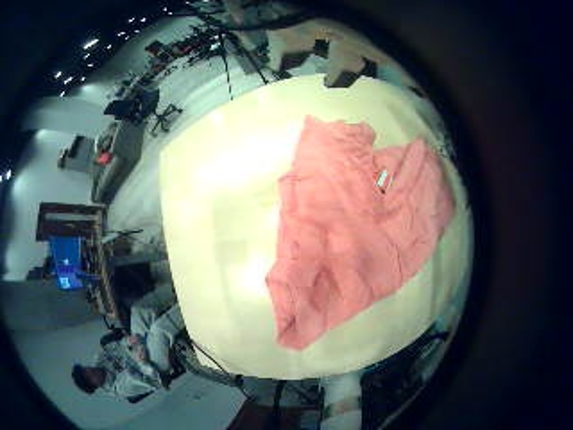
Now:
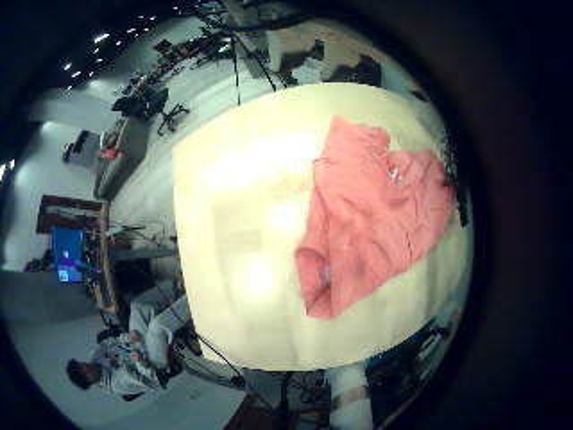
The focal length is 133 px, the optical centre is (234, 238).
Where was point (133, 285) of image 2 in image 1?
[133, 290]
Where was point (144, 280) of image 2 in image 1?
[143, 284]
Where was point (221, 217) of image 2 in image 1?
[206, 226]
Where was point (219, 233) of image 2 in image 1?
[205, 243]
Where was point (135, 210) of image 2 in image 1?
[133, 212]
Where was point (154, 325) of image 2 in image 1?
[155, 328]
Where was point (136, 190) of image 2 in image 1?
[133, 193]
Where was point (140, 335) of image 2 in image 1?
[142, 339]
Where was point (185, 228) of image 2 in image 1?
[173, 237]
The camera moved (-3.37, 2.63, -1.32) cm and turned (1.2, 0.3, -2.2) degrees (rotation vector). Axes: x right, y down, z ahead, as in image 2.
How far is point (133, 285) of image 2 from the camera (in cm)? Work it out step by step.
Same point in image 1: (133, 290)
Lens distortion: too large to triangulate
Depth by eye: about 146.2 cm
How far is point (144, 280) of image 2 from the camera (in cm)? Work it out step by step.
Same point in image 1: (143, 284)
Lens distortion: too large to triangulate
Depth by eye: about 159.2 cm
